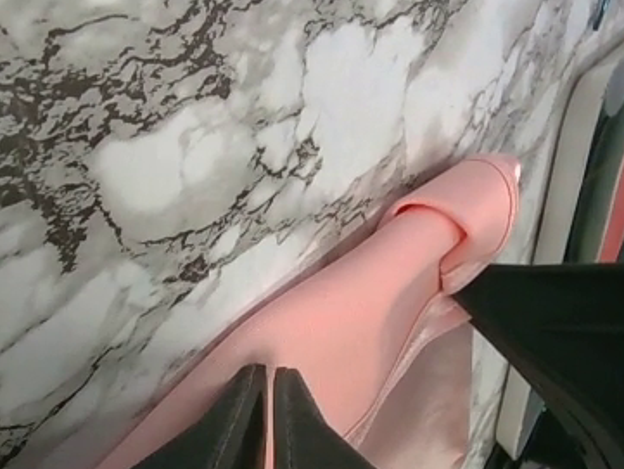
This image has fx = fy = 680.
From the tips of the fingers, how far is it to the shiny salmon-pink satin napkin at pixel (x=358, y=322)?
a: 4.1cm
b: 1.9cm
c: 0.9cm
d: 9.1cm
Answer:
a
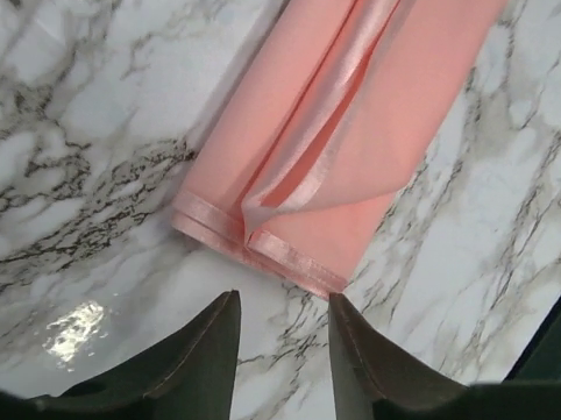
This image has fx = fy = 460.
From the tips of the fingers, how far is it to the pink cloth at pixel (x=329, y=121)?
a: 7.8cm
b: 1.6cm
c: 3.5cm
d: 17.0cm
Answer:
a
